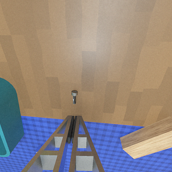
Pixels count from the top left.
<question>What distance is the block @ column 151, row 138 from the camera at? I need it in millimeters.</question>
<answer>177 mm</answer>
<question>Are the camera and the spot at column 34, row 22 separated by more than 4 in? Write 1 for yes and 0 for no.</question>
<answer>1</answer>
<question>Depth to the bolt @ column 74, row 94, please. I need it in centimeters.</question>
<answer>16.5 cm</answer>
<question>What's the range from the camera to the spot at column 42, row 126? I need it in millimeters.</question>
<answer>232 mm</answer>
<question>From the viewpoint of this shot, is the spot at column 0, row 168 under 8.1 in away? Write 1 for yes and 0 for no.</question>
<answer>0</answer>
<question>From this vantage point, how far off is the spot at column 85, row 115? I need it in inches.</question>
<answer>7.9 in</answer>
